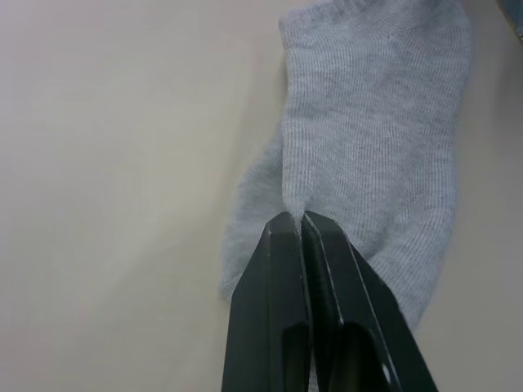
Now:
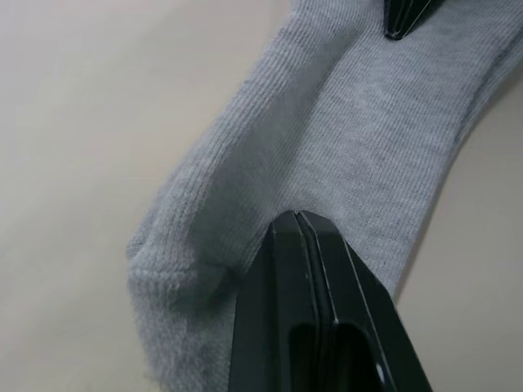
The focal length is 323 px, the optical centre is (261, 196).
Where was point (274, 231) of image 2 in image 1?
on the gripper
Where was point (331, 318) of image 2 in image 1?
on the gripper
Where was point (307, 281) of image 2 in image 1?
on the gripper
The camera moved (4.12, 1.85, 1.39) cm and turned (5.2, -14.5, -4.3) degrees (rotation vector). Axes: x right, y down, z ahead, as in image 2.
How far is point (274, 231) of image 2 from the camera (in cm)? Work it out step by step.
Match in image 1: it moves with the camera, so can't triangulate
Estimated depth ≈ 7.0 cm
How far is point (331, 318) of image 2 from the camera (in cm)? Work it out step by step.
Match in image 1: it moves with the camera, so can't triangulate
Estimated depth ≈ 5.7 cm
